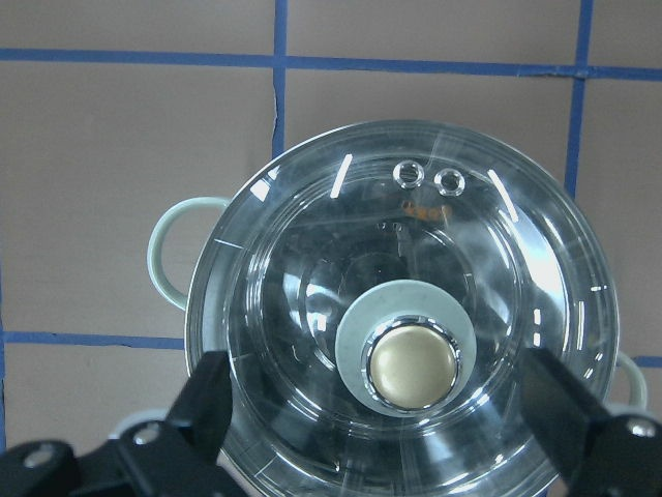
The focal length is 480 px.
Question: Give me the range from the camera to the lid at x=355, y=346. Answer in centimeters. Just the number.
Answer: 23.0

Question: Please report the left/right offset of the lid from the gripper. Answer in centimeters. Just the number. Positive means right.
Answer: -0.6

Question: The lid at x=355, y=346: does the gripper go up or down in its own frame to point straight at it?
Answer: down

